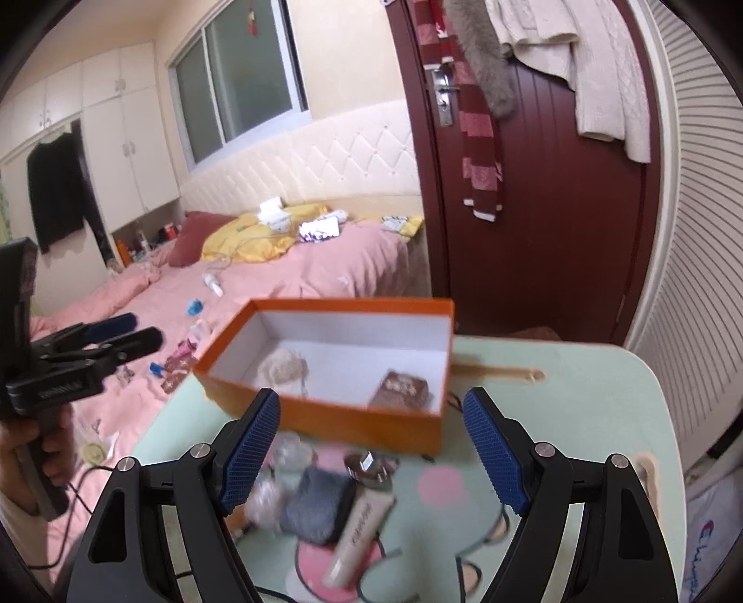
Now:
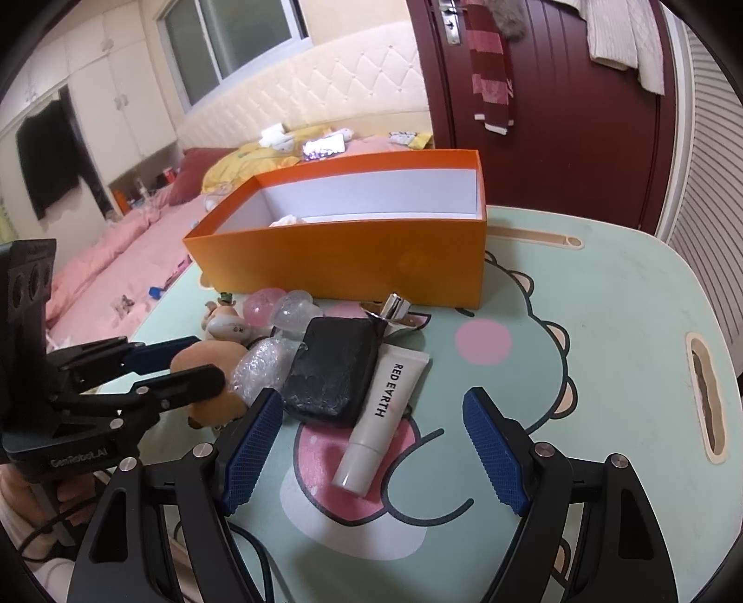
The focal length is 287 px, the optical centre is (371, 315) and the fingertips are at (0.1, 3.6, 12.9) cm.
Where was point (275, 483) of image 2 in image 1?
[281, 574]
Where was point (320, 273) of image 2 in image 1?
[309, 424]
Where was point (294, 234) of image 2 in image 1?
[289, 401]
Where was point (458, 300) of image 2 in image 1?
[421, 452]
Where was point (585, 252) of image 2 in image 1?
[548, 386]
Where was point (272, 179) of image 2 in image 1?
[269, 306]
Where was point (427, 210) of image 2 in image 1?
[403, 348]
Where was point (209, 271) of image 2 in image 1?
[213, 397]
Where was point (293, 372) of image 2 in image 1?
[291, 508]
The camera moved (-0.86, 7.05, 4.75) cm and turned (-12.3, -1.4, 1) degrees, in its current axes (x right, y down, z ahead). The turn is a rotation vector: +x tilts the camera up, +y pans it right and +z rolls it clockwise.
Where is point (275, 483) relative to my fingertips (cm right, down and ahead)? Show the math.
Match in image 1: (281, 574)
Lens distortion: too large to triangulate
Depth ≈ 12.7 cm
Right of the camera ≈ -5.1 cm
Down from the camera ≈ 8.9 cm
Offset = (right, down, depth) - fingertips = (-5.1, 8.9, 12.7) - (0.1, 3.6, 12.9) = (-5.2, 5.3, -0.2) cm
If I closed now, would that point be between the fingertips? no
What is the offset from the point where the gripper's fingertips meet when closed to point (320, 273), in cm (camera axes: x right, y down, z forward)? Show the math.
Match in image 1: (309, 424)
Lens distortion: too large to triangulate
Depth ≈ 19.1 cm
Right of the camera = (x - centre x) · depth / focal length = (320 - 371) · 19.1 / 287 = -3.4 cm
Down from the camera = (y - centre y) · depth / focal length = (273 - 315) · 19.1 / 287 = -2.8 cm
Offset = (right, down, depth) - fingertips = (-3.4, -2.8, 19.1) - (0.1, 3.6, 12.9) = (-3.5, -6.4, 6.2) cm
If I closed now, would that point be between the fingertips? no
